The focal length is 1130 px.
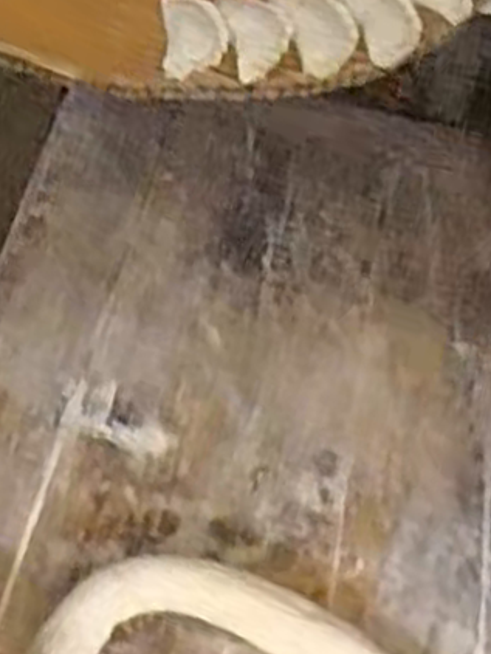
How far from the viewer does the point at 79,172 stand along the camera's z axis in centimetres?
77.6

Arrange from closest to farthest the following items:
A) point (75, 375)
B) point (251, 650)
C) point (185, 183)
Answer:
point (251, 650)
point (75, 375)
point (185, 183)

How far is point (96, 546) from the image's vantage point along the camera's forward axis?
621mm

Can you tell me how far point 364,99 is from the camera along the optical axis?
82.8cm

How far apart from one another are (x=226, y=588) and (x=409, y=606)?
100 mm

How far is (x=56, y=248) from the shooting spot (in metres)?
0.74

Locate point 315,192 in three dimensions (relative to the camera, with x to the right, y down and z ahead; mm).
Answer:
(48, -93, 782)

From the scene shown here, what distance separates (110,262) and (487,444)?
0.26 m

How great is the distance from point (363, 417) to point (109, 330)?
0.17m

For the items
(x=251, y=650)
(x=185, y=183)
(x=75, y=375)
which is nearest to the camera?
(x=251, y=650)

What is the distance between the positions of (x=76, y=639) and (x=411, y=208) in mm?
371

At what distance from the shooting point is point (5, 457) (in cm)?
64.5

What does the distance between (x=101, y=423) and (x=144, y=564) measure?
0.343 feet

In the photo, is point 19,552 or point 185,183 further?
point 185,183

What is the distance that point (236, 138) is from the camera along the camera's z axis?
798 mm

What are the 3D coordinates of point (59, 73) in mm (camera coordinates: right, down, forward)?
(-107, -145, 641)

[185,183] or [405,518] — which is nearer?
[405,518]

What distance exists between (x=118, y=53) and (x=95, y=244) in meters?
0.15

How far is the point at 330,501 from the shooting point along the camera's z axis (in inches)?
25.34

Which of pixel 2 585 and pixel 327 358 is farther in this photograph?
pixel 327 358

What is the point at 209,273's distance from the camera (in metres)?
0.73

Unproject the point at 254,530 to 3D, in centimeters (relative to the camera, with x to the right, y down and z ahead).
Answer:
(0.5, 11.2, 63.3)

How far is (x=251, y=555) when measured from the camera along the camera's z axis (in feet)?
2.05
